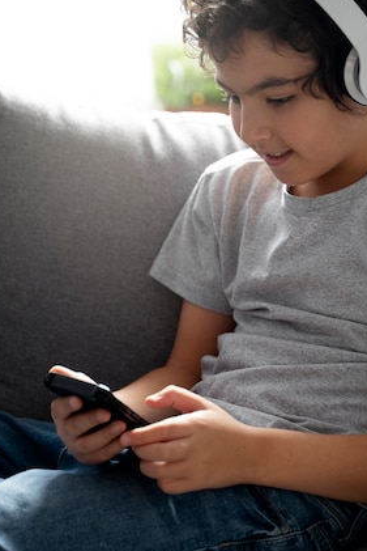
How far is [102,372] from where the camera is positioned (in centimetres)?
143

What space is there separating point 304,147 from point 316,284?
0.17m

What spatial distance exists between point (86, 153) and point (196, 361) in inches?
13.4

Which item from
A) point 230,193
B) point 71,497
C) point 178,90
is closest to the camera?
point 71,497

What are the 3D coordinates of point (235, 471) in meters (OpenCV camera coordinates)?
(0.06, 0.22, 1.09)

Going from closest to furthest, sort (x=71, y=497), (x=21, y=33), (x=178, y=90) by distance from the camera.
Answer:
(x=71, y=497) → (x=21, y=33) → (x=178, y=90)

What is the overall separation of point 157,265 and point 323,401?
342 millimetres

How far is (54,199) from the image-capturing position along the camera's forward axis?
4.70ft

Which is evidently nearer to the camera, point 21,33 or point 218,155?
point 218,155

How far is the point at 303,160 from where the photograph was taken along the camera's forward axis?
3.92 ft

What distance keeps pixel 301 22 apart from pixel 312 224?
0.83 ft

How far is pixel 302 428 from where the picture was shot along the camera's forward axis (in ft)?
3.84

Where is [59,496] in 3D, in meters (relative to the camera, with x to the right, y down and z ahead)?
(-0.14, 0.24, 1.09)

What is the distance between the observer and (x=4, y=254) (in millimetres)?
1432

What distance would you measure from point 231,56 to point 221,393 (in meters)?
0.41

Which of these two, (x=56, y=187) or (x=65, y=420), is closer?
(x=65, y=420)

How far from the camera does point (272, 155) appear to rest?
3.98 feet

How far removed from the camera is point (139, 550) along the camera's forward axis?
1052 mm

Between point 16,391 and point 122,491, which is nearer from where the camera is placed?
point 122,491

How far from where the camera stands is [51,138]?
1440 millimetres

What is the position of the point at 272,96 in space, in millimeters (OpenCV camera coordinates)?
(104, -209, 1167)

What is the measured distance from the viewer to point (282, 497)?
1117mm

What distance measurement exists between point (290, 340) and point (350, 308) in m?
0.09
